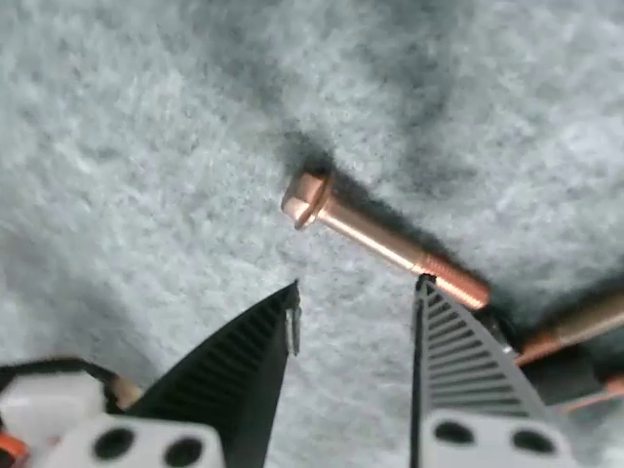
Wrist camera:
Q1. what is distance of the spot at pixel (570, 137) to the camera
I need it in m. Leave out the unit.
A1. 0.117

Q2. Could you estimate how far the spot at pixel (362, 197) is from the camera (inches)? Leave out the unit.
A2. 5.4

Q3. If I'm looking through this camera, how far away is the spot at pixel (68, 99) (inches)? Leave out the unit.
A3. 5.4

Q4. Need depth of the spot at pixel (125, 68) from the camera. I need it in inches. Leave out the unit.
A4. 5.1

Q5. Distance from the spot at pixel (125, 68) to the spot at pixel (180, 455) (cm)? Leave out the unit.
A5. 10.8

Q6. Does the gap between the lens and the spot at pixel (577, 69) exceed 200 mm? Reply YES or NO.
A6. NO

